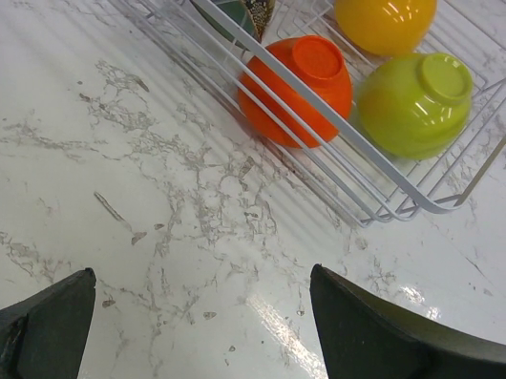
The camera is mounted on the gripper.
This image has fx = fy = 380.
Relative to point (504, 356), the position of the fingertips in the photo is higher.
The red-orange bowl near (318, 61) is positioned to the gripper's right.
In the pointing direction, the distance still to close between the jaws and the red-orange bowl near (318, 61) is 0.235 meters.
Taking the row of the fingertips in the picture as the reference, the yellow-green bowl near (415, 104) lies above it.
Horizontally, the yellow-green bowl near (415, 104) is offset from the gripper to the right.
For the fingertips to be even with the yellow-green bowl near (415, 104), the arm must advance 0.214 meters.
